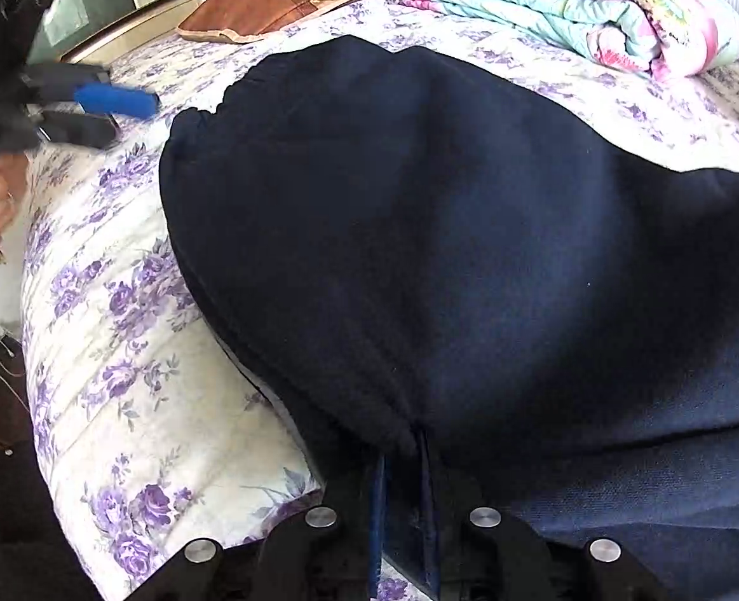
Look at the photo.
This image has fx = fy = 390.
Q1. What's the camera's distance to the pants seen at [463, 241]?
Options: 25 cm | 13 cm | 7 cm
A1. 13 cm

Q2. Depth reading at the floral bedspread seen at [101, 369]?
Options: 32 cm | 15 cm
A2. 15 cm

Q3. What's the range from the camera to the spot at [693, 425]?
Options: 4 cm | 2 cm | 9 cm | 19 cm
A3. 9 cm

